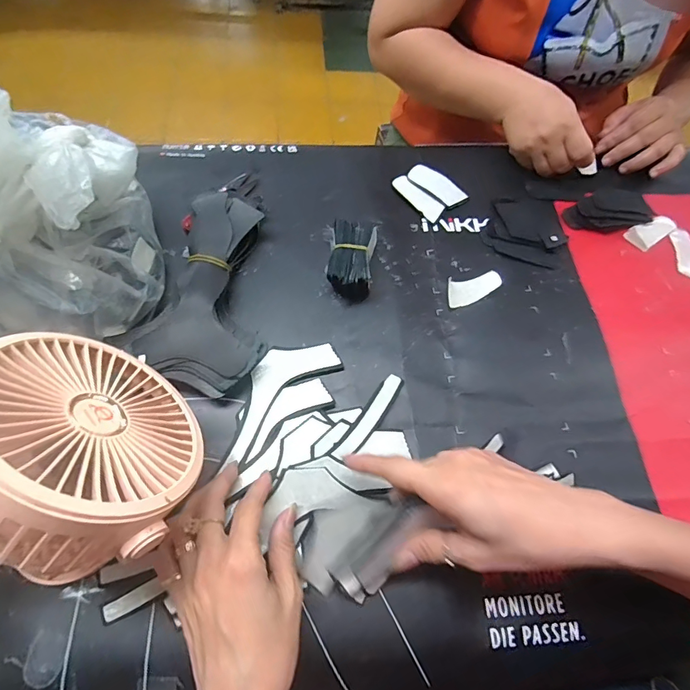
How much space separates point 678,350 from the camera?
1.367ft

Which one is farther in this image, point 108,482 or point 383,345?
point 383,345

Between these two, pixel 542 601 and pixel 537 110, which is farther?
pixel 537 110

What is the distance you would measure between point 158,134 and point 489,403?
5.116 ft

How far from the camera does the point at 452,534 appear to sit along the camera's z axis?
0.273 metres

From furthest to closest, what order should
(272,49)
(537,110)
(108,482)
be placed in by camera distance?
(272,49), (537,110), (108,482)

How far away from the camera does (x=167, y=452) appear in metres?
0.249

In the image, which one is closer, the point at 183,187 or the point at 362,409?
the point at 362,409

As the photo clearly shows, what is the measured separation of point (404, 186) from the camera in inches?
18.86

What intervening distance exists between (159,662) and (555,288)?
460 millimetres

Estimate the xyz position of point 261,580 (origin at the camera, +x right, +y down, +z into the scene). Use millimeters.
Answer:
(-50, 141, 256)

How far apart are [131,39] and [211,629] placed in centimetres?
216.7

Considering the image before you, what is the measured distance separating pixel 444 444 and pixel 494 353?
0.103m

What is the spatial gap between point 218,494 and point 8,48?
2088 mm

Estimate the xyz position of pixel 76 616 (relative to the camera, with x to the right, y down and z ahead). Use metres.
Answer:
(-0.183, 0.184, 0.290)

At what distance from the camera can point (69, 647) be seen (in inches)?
11.18

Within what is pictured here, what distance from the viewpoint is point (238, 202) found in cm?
41.7

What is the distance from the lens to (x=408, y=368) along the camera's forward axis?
1.263 ft

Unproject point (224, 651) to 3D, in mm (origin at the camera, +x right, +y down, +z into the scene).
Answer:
(-68, 173, 241)

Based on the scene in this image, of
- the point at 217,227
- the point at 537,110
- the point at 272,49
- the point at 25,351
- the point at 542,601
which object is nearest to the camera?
the point at 25,351

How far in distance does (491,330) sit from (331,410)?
174mm

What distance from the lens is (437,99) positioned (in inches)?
21.24

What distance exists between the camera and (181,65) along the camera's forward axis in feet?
5.429
